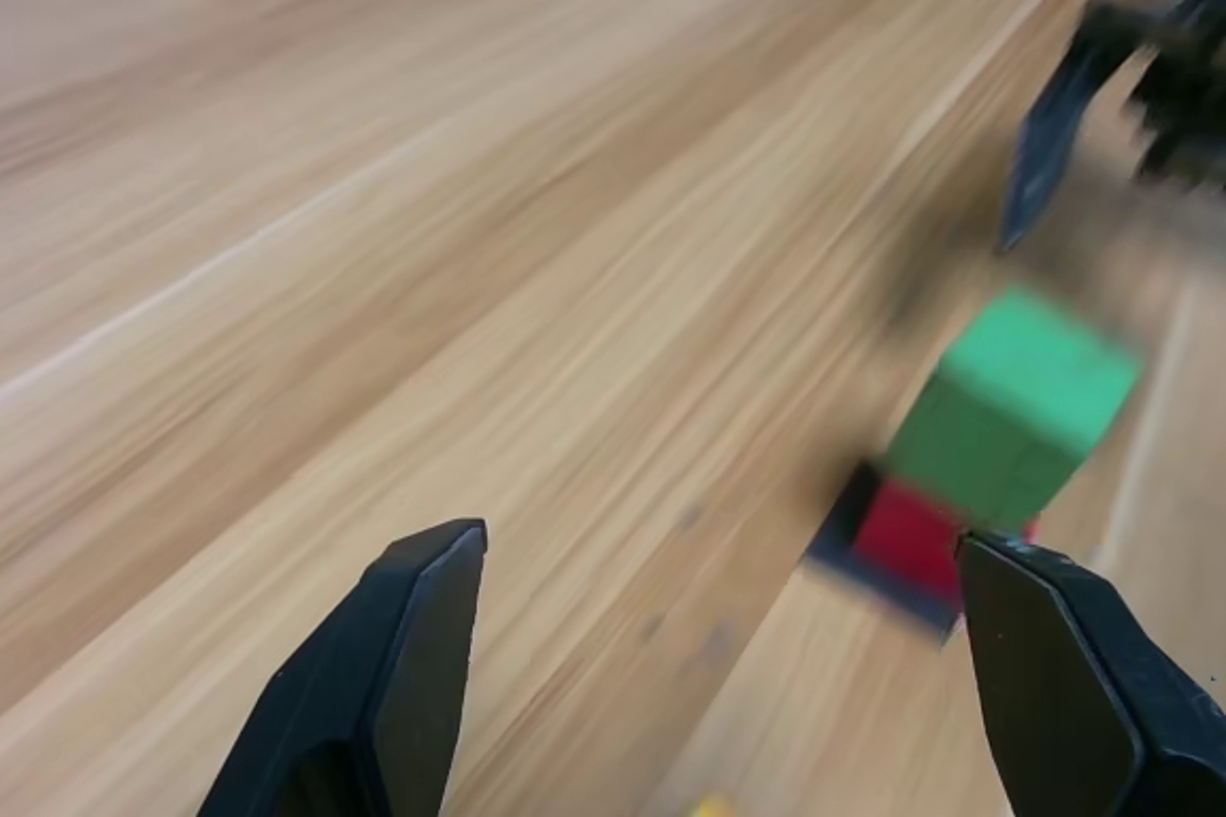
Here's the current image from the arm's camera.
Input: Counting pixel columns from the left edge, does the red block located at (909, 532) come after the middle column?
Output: Yes
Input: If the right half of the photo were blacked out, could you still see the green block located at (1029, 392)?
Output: No
